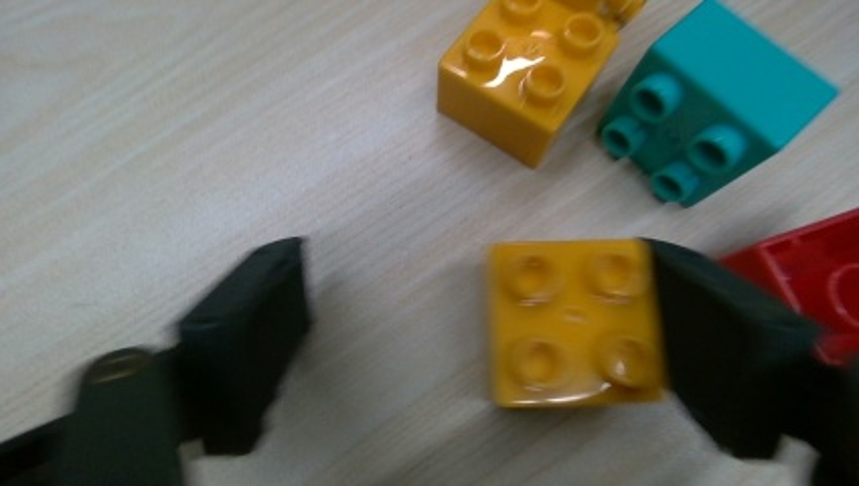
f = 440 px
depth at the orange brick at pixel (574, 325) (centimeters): 9
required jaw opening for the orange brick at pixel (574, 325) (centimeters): 3
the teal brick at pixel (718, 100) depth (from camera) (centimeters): 8
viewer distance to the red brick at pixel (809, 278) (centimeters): 9
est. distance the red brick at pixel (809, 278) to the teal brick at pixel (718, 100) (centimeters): 4
